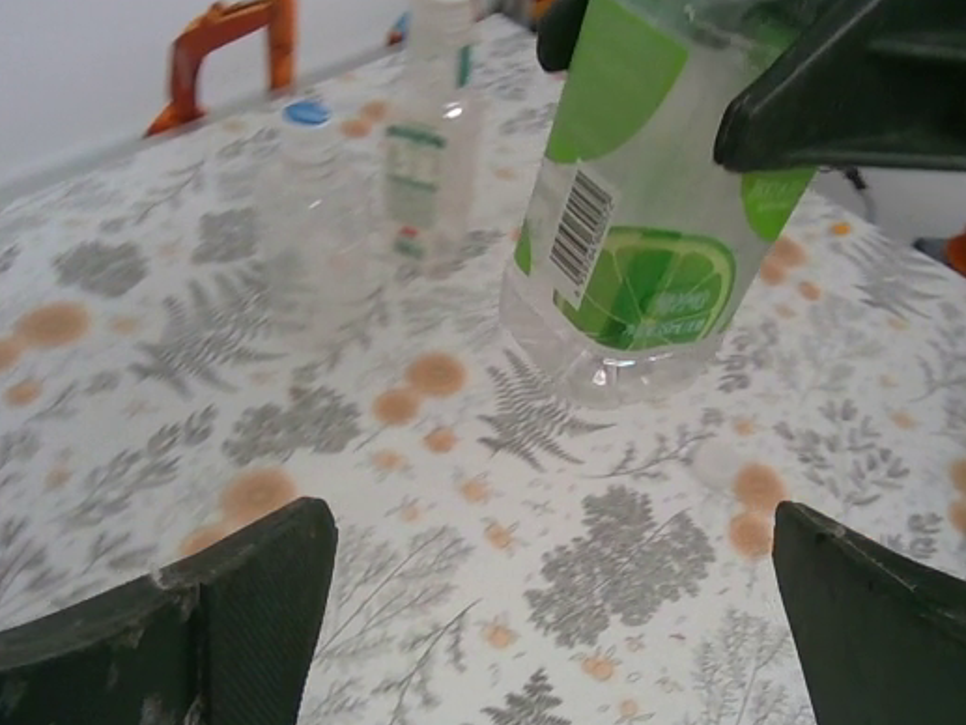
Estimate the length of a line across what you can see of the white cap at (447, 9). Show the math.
Actual span ≈ 3.6 cm
Endpoints: (411, 9), (473, 9)
Apparent span = 473 - 411 = 62 px
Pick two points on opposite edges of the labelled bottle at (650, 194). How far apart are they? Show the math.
Actual span ≈ 6.1 cm
Endpoints: (545, 162), (777, 234)
Apparent span = √((777 - 545)² + (234 - 162)²) = 243 px
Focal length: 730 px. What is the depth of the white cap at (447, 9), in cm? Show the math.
Distance from the camera = focal length · actual span / apparent span = 730 · 3.6 / 62 = 42.4 cm
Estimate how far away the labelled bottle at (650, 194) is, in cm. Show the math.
Distance from the camera = focal length · actual span / apparent span = 730 · 6.1 / 243 = 18.3 cm
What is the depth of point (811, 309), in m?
0.638
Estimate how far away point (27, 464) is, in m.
0.416
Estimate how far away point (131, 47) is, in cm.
58.7
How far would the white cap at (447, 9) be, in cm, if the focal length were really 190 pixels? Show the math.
Distance from the camera = focal length · actual span / apparent span = 190 · 3.6 / 62 = 11.0 cm
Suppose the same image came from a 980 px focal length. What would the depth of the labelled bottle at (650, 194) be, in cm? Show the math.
Distance from the camera = focal length · actual span / apparent span = 980 · 6.1 / 243 = 24.6 cm
